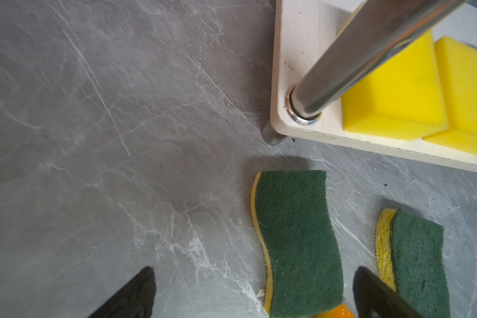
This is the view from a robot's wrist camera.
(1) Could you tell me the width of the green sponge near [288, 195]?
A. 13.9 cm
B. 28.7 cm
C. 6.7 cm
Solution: C
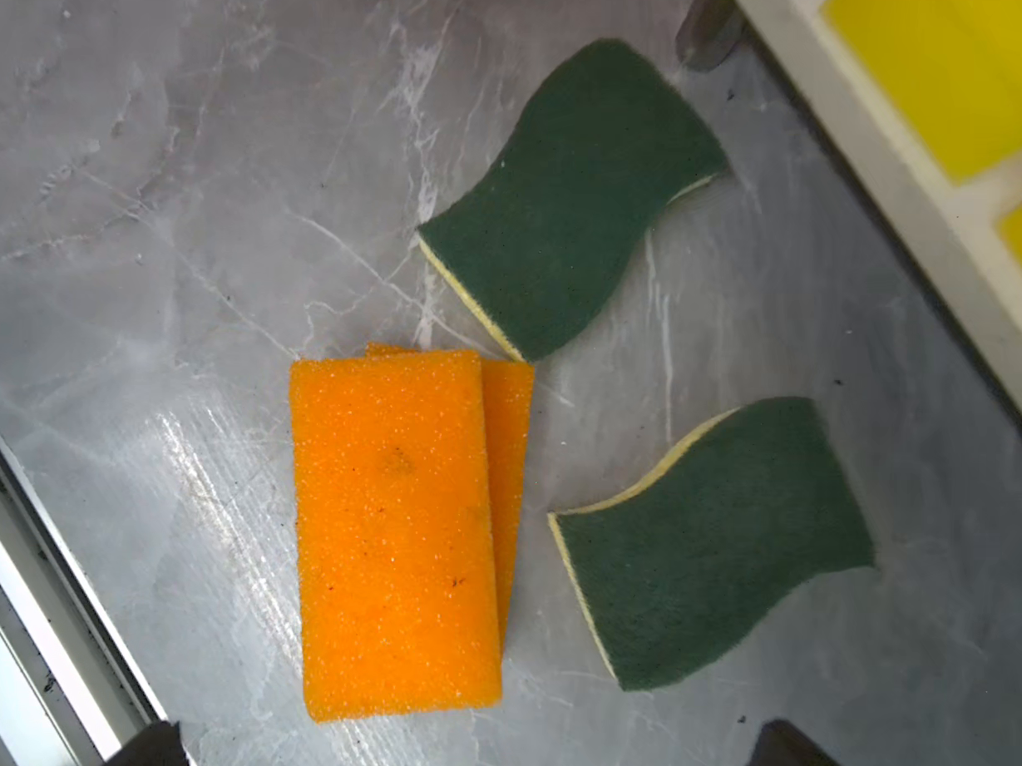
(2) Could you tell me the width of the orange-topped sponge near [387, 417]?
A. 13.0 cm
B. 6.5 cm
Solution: B
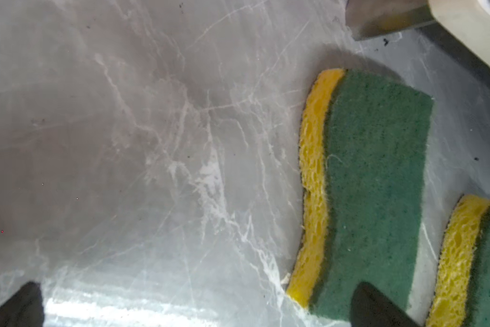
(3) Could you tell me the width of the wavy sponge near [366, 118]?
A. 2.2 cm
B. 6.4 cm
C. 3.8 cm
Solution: B
